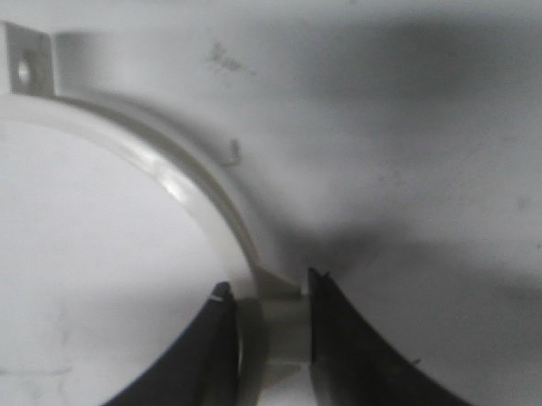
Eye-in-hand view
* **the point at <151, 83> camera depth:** 0.123m
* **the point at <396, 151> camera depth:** 0.129m
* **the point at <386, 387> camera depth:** 0.069m
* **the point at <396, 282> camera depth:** 0.138m
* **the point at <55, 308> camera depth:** 0.141m
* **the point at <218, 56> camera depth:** 0.121m
